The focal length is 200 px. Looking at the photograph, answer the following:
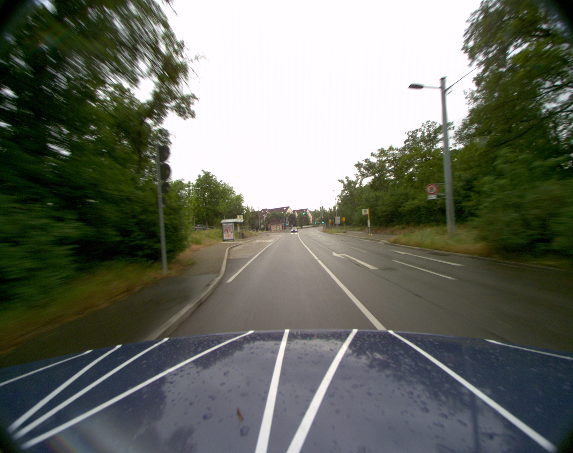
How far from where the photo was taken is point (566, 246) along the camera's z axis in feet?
17.7

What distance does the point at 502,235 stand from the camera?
6.96 m

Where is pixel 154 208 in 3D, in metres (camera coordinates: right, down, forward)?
(-4.33, -0.64, 6.53)

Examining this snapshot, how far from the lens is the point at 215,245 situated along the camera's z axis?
2025 centimetres

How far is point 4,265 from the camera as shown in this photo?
2998mm

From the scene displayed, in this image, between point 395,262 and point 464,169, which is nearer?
point 395,262

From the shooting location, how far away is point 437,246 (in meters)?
10.2

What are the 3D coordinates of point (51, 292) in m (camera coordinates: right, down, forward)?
(-4.03, 1.08, 3.42)

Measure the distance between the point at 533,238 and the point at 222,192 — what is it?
36123mm

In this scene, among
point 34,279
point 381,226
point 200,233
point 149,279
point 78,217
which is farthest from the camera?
point 381,226

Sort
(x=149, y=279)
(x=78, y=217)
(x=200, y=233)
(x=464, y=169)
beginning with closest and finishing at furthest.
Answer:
(x=78, y=217) < (x=149, y=279) < (x=464, y=169) < (x=200, y=233)

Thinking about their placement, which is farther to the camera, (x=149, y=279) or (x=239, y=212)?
(x=239, y=212)

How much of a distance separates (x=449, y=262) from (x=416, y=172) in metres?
21.7

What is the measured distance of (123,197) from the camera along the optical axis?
607 cm

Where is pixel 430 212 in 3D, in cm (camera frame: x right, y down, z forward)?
(1498, -168, 2117)

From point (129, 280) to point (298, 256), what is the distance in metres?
7.92

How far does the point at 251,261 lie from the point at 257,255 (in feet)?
6.98

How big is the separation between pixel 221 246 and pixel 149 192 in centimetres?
1022

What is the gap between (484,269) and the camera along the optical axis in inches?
308

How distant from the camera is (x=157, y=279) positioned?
20.0ft

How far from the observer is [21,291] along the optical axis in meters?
3.32

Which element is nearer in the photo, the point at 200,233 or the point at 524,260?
the point at 524,260

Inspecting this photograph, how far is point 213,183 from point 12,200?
32732mm
